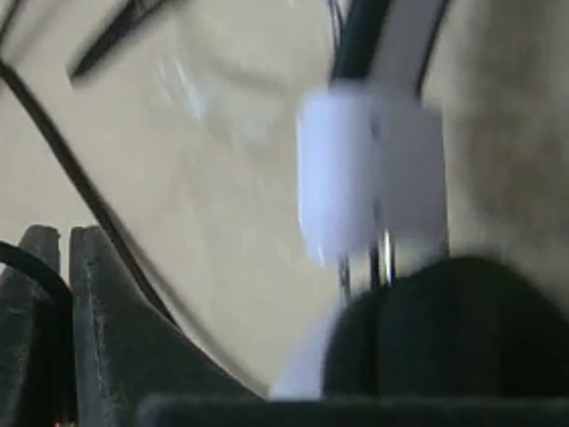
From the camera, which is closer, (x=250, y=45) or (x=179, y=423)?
(x=179, y=423)

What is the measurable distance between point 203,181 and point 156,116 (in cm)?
2.6

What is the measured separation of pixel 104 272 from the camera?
11.7 cm

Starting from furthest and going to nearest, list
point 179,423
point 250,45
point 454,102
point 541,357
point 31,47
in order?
point 31,47, point 250,45, point 454,102, point 541,357, point 179,423

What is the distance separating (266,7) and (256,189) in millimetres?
52

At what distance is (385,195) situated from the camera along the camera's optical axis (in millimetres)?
178

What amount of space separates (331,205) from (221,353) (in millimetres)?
113

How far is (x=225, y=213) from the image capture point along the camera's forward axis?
0.27 m

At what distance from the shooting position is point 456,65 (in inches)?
8.76

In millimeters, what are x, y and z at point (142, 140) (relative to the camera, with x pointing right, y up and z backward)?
(-46, 23, -279)

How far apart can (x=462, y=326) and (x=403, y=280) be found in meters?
0.01

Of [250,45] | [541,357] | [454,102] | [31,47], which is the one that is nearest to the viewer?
[541,357]

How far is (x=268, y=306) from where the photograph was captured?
26.4cm

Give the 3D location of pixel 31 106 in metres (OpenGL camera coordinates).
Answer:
(-0.089, 0.038, -0.301)

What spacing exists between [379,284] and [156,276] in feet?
0.41

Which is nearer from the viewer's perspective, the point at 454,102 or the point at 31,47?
the point at 454,102

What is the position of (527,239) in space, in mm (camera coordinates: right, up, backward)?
(54, -6, -222)

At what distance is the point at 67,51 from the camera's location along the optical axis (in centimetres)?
29.0

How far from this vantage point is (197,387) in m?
0.08

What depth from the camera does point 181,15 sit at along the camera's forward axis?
10.32 inches

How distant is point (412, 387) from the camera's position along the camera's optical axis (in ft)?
0.50
